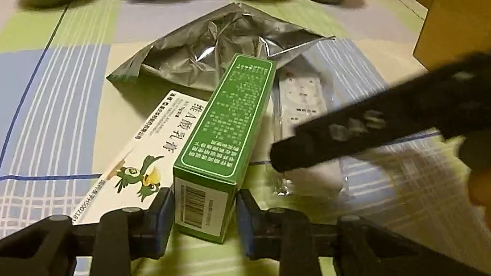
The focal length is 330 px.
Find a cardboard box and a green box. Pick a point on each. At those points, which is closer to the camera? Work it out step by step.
Cardboard box: pixel (469, 17), depth ≈ 27.2 cm
Green box: pixel (211, 166), depth ≈ 15.2 cm
Depths: 15.2 < 27.2
Answer: green box
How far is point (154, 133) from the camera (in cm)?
20.3
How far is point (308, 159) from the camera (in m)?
0.15
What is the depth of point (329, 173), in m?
0.19
